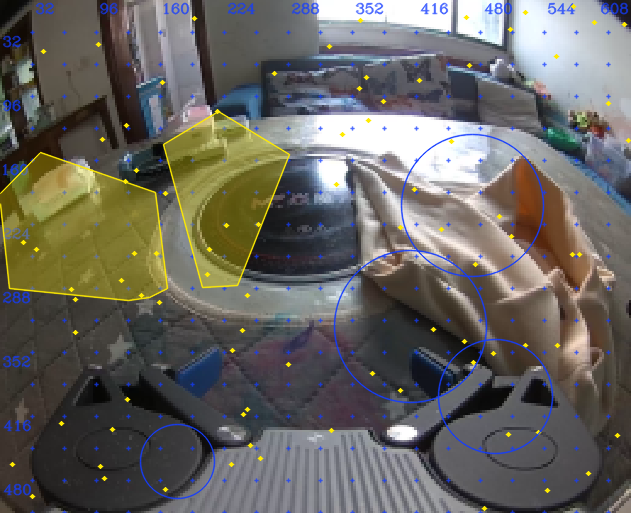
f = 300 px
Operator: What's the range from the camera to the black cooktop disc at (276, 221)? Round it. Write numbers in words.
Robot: Twenty-seven centimetres
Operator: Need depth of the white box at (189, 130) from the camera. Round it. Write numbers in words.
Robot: Thirty-nine centimetres
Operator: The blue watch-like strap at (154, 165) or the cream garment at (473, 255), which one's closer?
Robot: The cream garment
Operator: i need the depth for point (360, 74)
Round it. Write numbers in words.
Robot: One hundred fifty-four centimetres
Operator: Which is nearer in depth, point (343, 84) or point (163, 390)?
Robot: Point (163, 390)
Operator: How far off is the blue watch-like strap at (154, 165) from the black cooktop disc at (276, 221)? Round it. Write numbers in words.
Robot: Twenty-five centimetres
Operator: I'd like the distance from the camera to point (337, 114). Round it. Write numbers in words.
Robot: Fifty-two centimetres
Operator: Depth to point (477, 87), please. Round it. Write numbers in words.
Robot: One hundred fifty-four centimetres
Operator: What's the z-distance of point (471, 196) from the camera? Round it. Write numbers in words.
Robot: Twenty-eight centimetres
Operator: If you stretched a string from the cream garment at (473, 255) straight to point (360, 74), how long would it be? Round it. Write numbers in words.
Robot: One hundred ninety centimetres
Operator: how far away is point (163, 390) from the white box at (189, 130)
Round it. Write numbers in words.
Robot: Forty-four centimetres
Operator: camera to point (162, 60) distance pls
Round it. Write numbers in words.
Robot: Two hundred seventy-five centimetres
